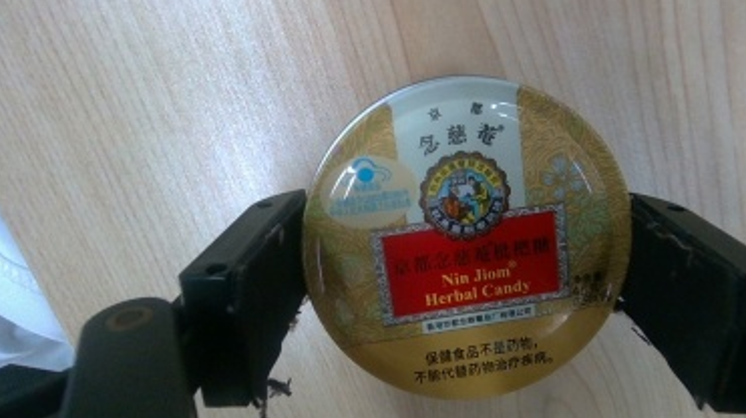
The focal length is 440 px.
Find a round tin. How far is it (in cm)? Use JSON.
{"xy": [467, 230], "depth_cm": 8.2}
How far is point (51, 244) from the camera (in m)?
0.119
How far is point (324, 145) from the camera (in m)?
0.118
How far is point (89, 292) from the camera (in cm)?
12.2
